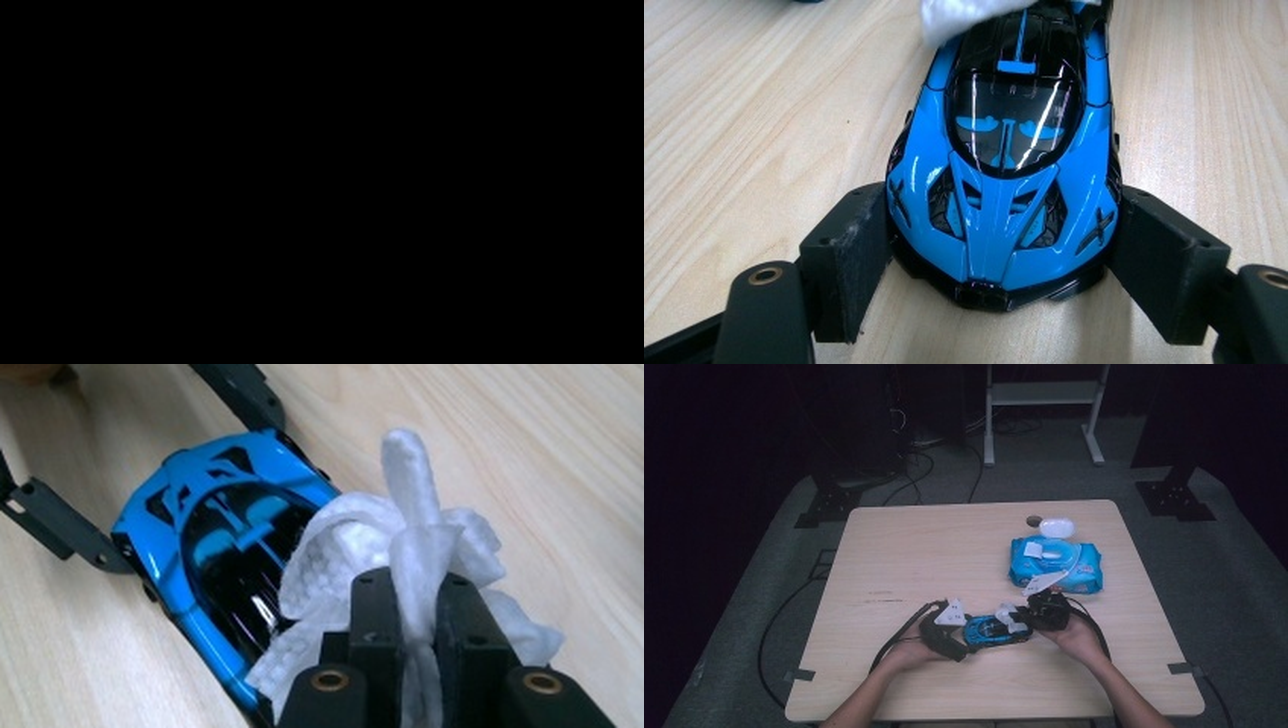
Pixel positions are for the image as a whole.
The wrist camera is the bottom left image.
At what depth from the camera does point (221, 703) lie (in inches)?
5.70

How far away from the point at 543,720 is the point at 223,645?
8.5 cm

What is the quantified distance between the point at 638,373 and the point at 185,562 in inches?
7.86

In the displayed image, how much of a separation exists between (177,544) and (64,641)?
5.6 centimetres

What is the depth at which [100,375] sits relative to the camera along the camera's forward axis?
22.7cm

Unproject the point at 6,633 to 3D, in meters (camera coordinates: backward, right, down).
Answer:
(-0.166, -0.108, 0.030)

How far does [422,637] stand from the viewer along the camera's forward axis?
88mm

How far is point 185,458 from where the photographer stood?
0.167m

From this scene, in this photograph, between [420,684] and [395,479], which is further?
[395,479]

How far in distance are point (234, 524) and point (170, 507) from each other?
2.4 cm

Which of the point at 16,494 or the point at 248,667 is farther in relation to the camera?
the point at 16,494

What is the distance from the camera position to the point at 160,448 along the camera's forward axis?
0.658 ft

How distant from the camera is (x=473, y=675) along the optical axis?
0.231 ft

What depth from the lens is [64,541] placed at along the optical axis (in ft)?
0.479

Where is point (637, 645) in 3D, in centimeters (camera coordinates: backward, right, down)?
(-13.6, 10.0, 3.1)

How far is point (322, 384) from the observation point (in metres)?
0.208

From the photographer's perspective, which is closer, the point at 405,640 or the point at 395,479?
the point at 405,640

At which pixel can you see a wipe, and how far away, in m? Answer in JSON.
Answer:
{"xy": [410, 559], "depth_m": 0.096}
